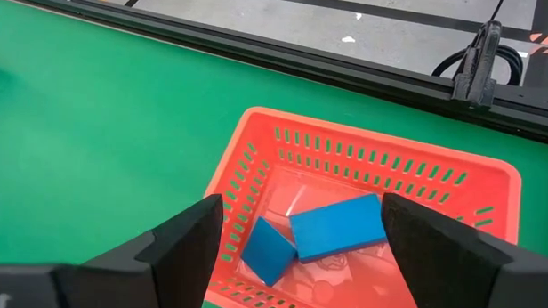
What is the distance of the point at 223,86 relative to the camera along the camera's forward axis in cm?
27.0

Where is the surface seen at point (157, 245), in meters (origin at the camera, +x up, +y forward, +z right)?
(-0.021, 0.066, -0.027)

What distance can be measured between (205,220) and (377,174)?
13.1 cm

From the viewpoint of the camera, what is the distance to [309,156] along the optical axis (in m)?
0.198

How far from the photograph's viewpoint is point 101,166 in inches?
10.00

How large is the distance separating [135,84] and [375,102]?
0.232 m

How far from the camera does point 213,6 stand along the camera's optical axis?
1153 millimetres

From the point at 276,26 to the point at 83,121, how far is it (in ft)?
2.934

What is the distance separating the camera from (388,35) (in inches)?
37.26

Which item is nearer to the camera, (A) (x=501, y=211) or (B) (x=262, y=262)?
(A) (x=501, y=211)

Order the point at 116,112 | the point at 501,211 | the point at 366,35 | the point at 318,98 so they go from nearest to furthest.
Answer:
the point at 501,211, the point at 318,98, the point at 116,112, the point at 366,35

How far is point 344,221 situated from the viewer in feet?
0.596

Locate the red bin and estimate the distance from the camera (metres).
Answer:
[379,163], 0.174 metres

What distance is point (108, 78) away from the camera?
0.304 m

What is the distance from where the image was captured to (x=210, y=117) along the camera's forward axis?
25.7cm

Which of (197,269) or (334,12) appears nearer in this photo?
(197,269)

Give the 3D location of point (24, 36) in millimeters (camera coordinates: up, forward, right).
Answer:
(149, 365, -317)

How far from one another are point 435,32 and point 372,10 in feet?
0.734
